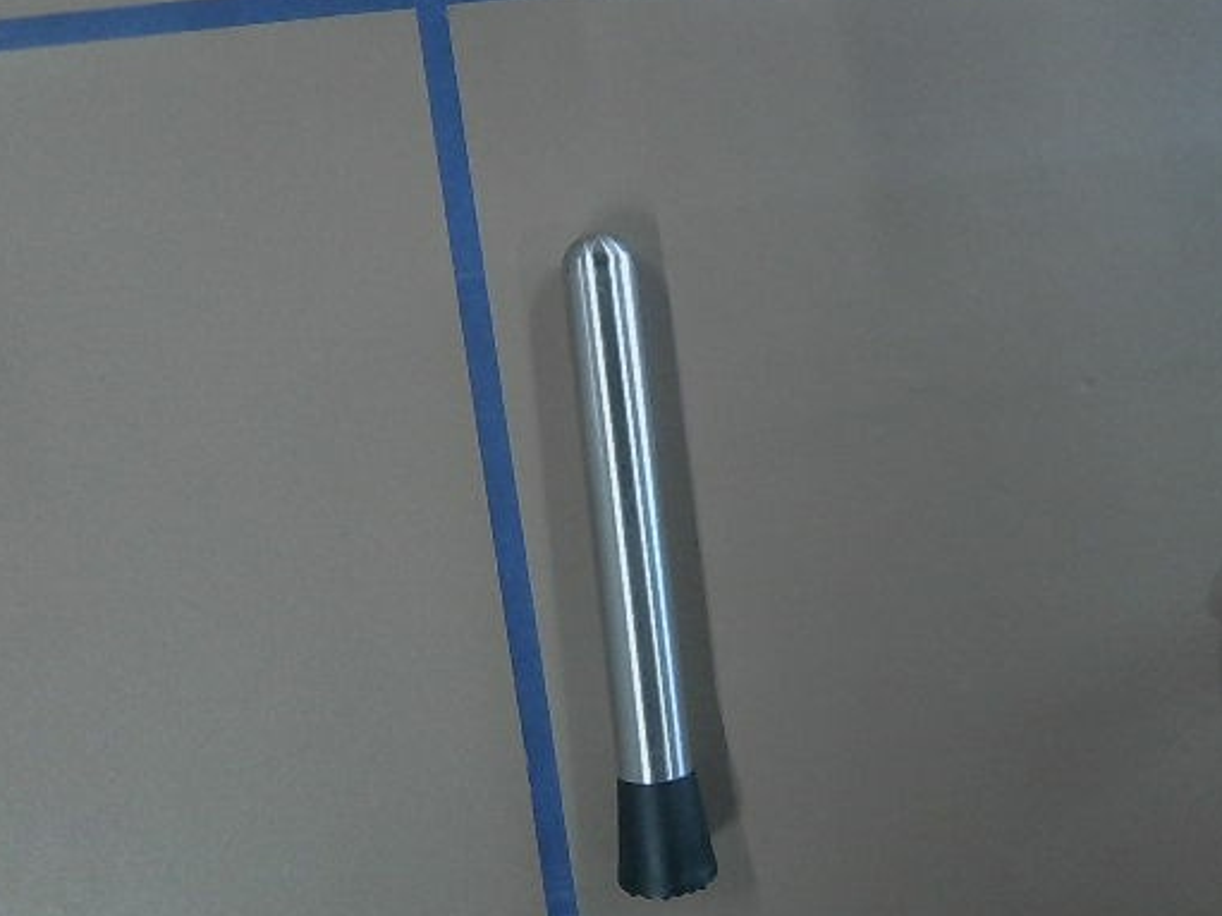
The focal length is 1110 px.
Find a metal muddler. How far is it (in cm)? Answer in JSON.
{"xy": [666, 833], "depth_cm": 35.3}
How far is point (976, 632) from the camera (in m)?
0.385
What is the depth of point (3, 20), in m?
0.346
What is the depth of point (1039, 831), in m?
0.388
